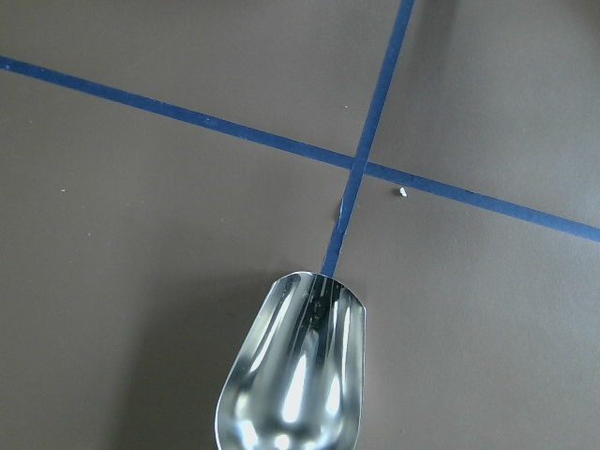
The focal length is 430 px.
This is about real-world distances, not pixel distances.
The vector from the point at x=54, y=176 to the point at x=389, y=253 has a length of 27 centimetres.
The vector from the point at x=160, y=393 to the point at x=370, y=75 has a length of 29 centimetres.
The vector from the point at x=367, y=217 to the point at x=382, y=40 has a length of 14 centimetres.
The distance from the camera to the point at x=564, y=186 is 33 centimetres.
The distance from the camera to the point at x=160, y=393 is 33 centimetres.
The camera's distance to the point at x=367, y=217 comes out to 33 centimetres.
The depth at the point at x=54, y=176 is 34 centimetres.
